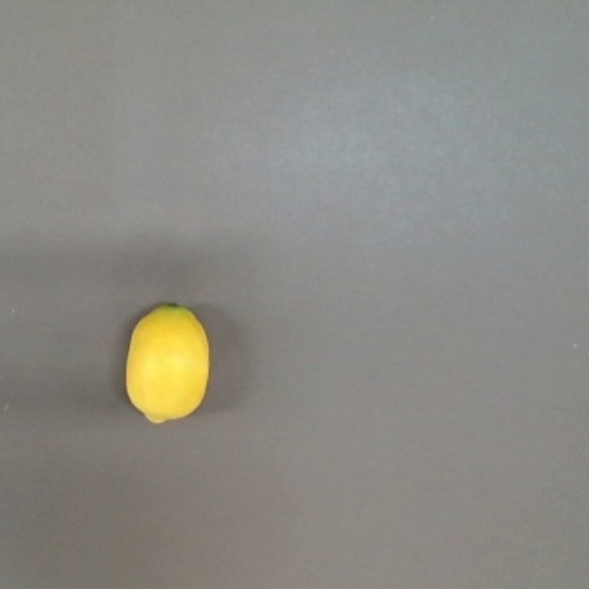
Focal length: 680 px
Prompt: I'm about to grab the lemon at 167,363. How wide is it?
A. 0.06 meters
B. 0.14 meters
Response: A. 0.06 meters

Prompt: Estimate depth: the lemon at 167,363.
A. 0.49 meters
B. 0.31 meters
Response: A. 0.49 meters

